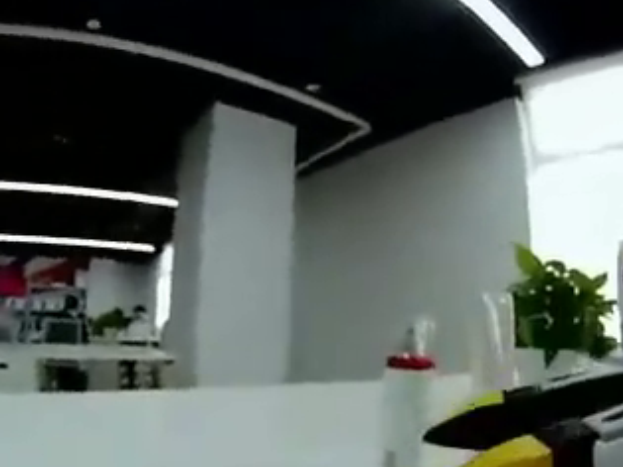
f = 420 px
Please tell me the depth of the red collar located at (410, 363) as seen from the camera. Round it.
Roughly 0.36m from the viewpoint.
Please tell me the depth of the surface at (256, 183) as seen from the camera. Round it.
Roughly 3.13m from the viewpoint.
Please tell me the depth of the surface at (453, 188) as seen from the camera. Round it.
Roughly 2.90m from the viewpoint.
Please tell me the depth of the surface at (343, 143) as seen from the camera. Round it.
Roughly 3.79m from the viewpoint.
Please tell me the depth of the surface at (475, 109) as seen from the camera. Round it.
Roughly 2.83m from the viewpoint.
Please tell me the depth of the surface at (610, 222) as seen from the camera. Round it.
Roughly 1.94m from the viewpoint.
